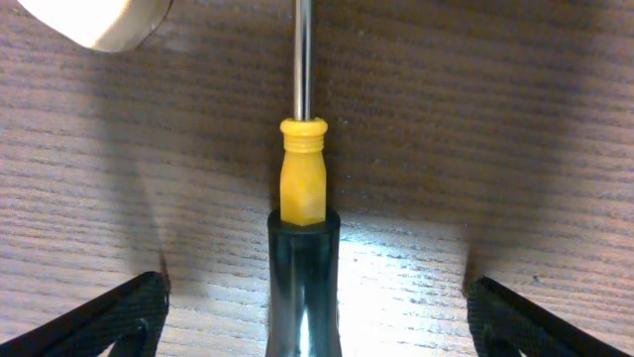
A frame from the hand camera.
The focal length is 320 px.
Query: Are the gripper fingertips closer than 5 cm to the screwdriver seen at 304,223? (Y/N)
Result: Y
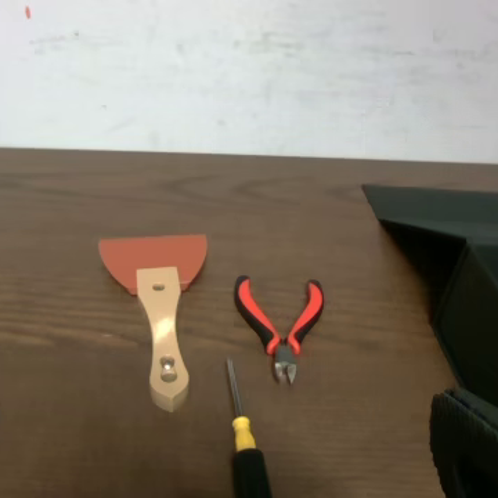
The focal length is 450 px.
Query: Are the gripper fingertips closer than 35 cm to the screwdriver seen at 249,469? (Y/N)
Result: Y
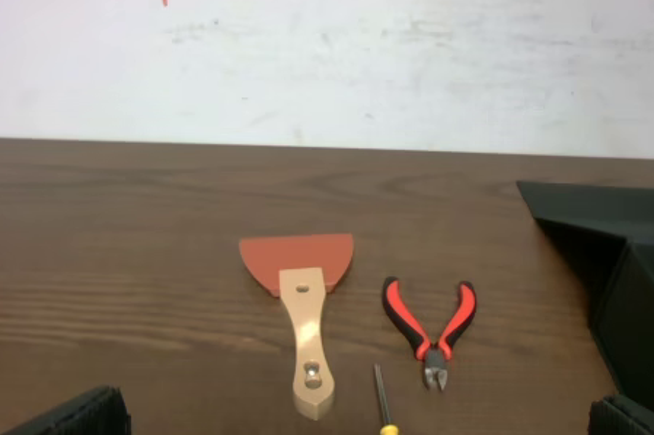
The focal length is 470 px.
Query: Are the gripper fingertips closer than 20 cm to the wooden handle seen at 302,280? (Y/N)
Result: N
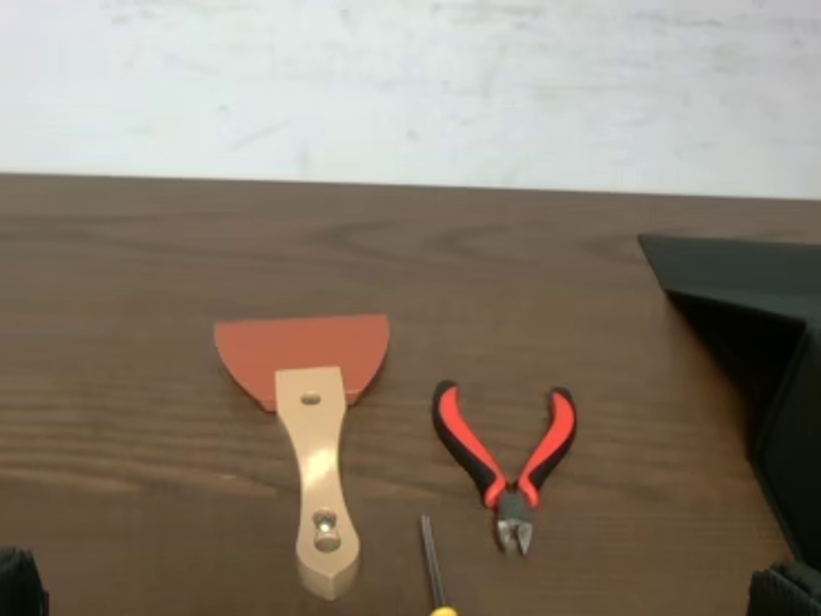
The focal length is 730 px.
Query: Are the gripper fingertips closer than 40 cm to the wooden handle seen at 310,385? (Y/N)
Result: Y
